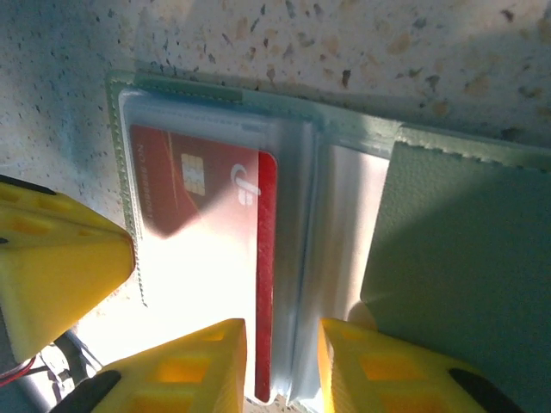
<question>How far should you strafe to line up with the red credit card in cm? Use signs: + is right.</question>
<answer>-2.0</answer>
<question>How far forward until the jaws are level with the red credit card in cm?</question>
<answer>1.5</answer>
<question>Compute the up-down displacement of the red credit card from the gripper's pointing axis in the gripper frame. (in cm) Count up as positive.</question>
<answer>3.6</answer>
